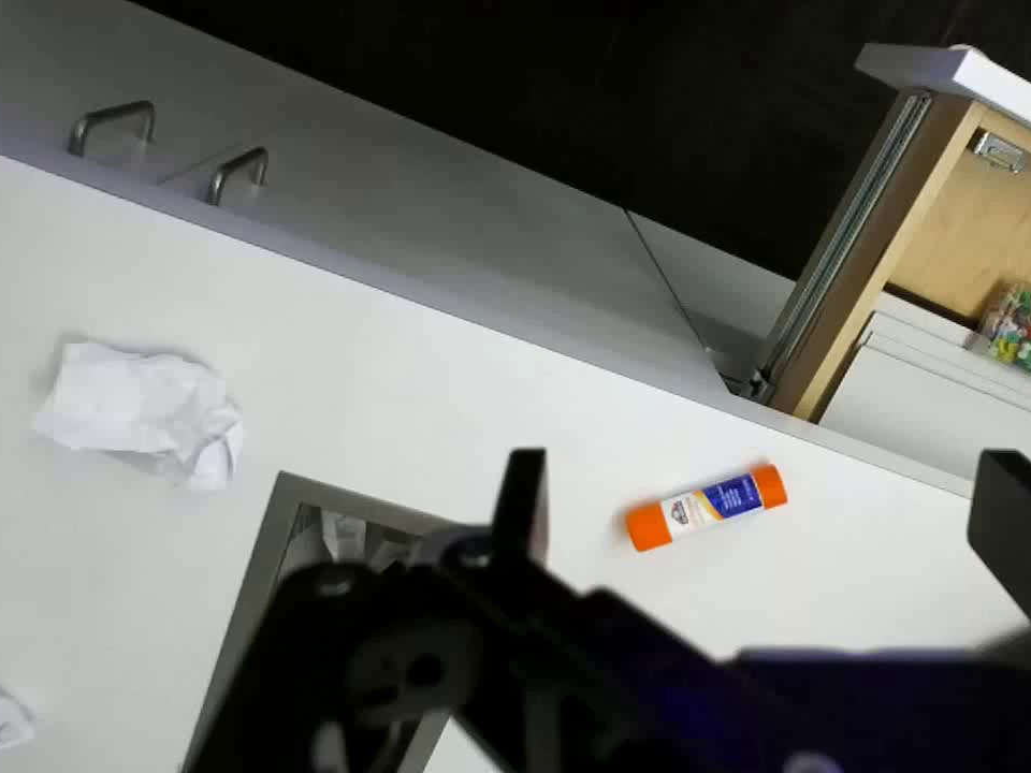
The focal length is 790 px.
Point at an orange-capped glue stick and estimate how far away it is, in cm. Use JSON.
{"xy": [710, 508], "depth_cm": 50.4}
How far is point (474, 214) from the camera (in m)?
0.787
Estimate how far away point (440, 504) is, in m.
0.507
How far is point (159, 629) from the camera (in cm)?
52.5
